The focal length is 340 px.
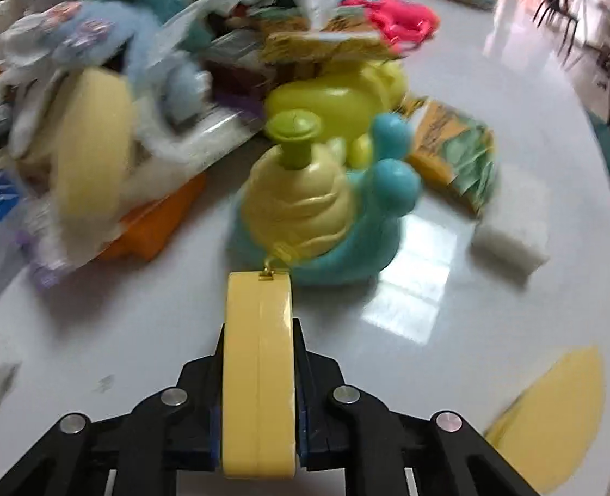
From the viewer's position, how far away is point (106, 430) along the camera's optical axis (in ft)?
0.203

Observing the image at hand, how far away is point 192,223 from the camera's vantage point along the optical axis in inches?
5.88

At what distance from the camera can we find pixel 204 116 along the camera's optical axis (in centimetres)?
13.6

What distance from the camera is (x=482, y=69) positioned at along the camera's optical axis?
243 millimetres

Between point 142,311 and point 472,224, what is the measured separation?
0.516ft

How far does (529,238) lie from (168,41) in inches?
7.02

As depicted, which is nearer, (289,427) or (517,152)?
(289,427)

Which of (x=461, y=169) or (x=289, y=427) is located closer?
(x=289, y=427)

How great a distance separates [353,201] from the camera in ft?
0.373

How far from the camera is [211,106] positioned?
0.139 meters

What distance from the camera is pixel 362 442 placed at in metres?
0.062

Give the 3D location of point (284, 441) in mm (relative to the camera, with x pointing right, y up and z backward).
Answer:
(-3, -45, -68)

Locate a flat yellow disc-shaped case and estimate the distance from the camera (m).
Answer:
(258, 375), 0.079 m

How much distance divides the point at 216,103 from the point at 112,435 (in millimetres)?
138

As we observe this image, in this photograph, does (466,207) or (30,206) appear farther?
(466,207)

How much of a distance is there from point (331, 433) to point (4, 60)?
0.204 m

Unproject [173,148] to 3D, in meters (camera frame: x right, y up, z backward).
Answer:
(-0.052, 0.041, -0.125)

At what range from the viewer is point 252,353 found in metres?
0.083
